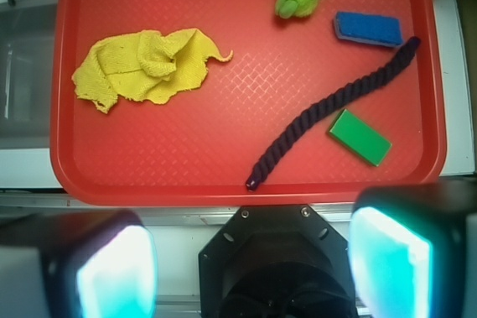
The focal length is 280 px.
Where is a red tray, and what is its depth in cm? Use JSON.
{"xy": [193, 148], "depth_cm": 28.6}
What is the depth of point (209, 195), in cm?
27.5
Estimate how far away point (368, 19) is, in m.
0.28
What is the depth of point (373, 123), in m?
0.29
